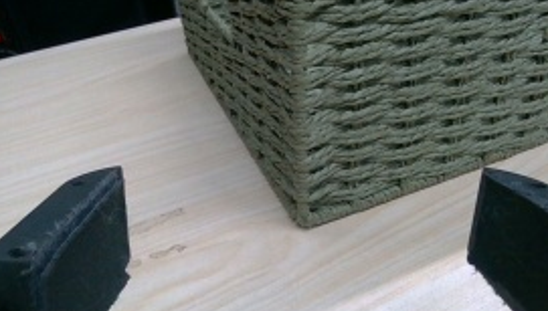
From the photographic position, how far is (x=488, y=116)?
239 millimetres

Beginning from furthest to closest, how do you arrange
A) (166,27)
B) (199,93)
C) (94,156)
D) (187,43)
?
(166,27) > (187,43) > (199,93) > (94,156)

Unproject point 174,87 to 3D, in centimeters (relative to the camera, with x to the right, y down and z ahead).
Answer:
(-8.2, -5.6, 36.2)

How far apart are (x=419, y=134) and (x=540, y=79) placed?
7.8 centimetres

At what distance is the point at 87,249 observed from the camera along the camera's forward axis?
0.263ft

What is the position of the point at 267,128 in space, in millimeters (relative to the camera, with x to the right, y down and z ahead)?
(-3, -15, 235)

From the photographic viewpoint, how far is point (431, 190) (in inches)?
9.77

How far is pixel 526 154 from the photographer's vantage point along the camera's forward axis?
10.47 inches

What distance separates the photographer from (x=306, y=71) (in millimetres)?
184

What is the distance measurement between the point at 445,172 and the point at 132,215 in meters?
0.180

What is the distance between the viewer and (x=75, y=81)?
1.261 feet

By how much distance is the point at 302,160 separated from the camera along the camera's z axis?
8.14 inches

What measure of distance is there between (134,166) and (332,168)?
0.139m

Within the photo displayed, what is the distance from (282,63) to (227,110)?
12.8 centimetres

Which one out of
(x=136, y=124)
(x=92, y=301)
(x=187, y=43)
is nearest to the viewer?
(x=92, y=301)

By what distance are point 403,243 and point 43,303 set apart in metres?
0.186

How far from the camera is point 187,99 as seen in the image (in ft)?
1.134

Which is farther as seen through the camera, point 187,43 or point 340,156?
point 187,43

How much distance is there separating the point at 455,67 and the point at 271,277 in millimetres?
134

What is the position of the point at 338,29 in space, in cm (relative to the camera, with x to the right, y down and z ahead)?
(2.6, -5.1, 18.0)

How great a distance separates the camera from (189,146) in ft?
0.978

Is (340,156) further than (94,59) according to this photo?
No

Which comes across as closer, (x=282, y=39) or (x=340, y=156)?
(x=282, y=39)
